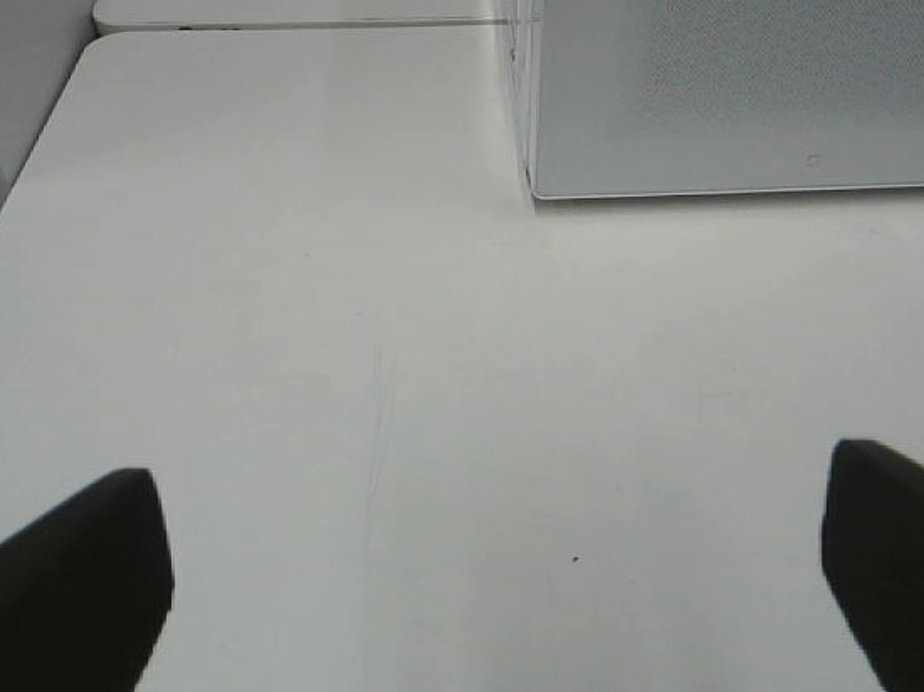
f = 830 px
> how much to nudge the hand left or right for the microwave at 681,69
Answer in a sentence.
The left/right displacement of the microwave at 681,69 relative to the tool tip is 4.2 in to the right.
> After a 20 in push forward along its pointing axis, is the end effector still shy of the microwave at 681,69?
No
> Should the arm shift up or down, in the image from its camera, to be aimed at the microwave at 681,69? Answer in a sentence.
From the wrist cam's viewpoint, getting the tool on the microwave at 681,69 means going up.
